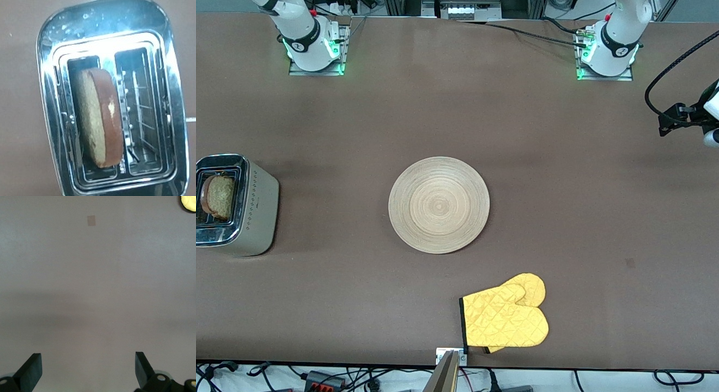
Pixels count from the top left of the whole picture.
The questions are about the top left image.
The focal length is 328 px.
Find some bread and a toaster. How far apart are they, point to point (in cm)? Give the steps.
Bread: at (100, 117), depth: about 31.9 cm
Toaster: at (114, 15), depth: about 34.7 cm
Offset across the image: about 11.2 cm
Depth offset = 34.7 - 31.9 = 2.8 cm
Straight-line distance = sqrt(offset across the image^2 + depth offset^2) = sqrt(11.2^2 + 2.8^2) = 11.5 cm
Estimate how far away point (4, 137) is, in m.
0.552
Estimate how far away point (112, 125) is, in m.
0.312
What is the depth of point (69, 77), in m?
0.365
